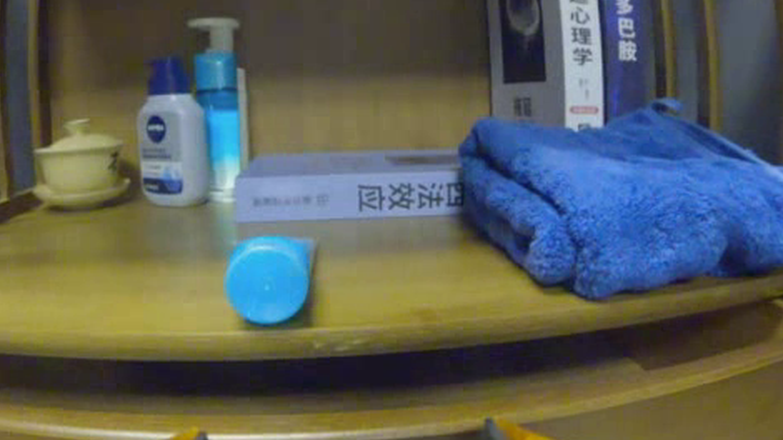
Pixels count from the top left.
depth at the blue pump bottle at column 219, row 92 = 44.5 centimeters
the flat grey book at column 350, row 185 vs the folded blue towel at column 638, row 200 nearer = the folded blue towel
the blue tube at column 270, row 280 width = 3.2 centimeters
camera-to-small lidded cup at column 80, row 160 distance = 42.9 centimeters
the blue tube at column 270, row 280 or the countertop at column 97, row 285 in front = the blue tube
